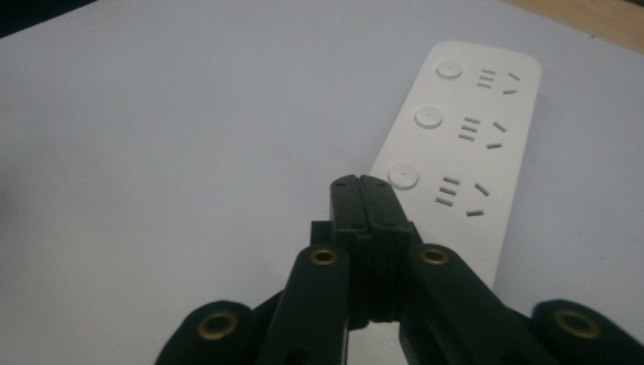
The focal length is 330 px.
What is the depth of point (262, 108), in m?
0.24
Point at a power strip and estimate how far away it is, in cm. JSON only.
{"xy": [448, 161], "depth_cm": 16.1}
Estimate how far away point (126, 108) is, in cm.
25.9
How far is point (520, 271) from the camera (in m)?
0.16
